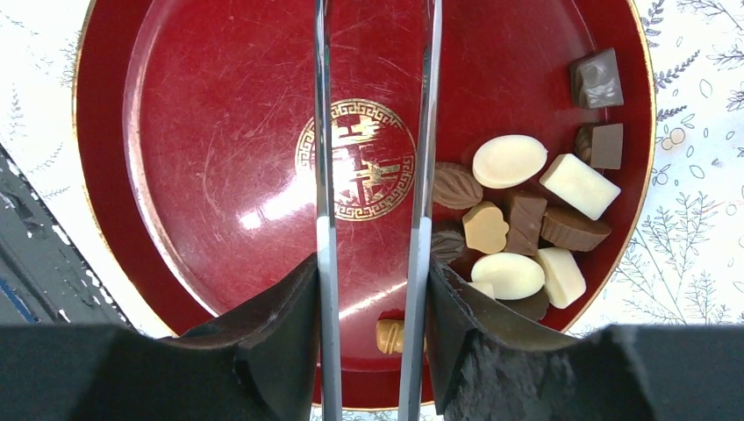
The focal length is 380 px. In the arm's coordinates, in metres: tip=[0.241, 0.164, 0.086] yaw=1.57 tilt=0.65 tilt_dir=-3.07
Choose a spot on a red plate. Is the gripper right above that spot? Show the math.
Red plate: pixel (195, 122)
Where the gripper would land: (383, 215)
Gap right in the picture ≈ -0.110 m
Gap up in the picture ≈ 0.056 m
Picture right, in the arm's axes = (cos(yaw), sin(yaw)) = (cos(1.57), sin(1.57)) = (0.001, 1.000)
Picture up, in the arm's axes = (-sin(yaw), cos(yaw)) = (-1.000, 0.001)
Move = gap right × picture right + gap up × picture up = -0.110 × (0.001, 1.000) + 0.056 × (-1.000, 0.001) = (-0.056, -0.110) m
Target = tip + move = (0.241, 0.164) + (-0.056, -0.110) = (0.185, 0.054) m
Distance to move = √((-0.056)² + (-0.110)²) = 0.123 m
Lined up (within 0.02 m)? 0.123 ≥ 0.02, so no
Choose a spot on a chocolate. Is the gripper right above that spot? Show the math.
Chocolate: pixel (577, 232)
Where the gripper would land: (383, 215)
Gap right in the picture ≈ 0.103 m
Gap up in the picture ≈ -0.003 m
Picture right, in the arm's axes = (cos(yaw), sin(yaw)) = (cos(1.57), sin(1.57)) = (0.001, 1.000)
Picture up, in the arm's axes = (-sin(yaw), cos(yaw)) = (-1.000, 0.001)
Move = gap right × picture right + gap up × picture up = 0.103 × (0.001, 1.000) + (-0.003) × (-1.000, 0.001) = (0.003, 0.103) m
Target = tip + move = (0.241, 0.164) + (0.003, 0.103) = (0.244, 0.267) m
Distance to move = √(0.003² + 0.103²) = 0.103 m
Lined up (within 0.02 m)? 0.103 ≥ 0.02, so no
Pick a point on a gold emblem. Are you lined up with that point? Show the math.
Gold emblem: pixel (370, 133)
Where the gripper would land: (383, 215)
Gap right in the picture ≈ -0.007 m
Gap up in the picture ≈ 0.048 m
Picture right, in the arm's axes = (cos(yaw), sin(yaw)) = (cos(1.57), sin(1.57)) = (0.001, 1.000)
Picture up, in the arm's axes = (-sin(yaw), cos(yaw)) = (-1.000, 0.001)
Move = gap right × picture right + gap up × picture up = -0.007 × (0.001, 1.000) + 0.048 × (-1.000, 0.001) = (-0.048, -0.007) m
Target = tip + move = (0.241, 0.164) + (-0.048, -0.007) = (0.193, 0.157) m
Distance to move = √((-0.048)² + (-0.007)²) = 0.049 m
Lined up (within 0.02 m)? 0.049 ≥ 0.02, so no
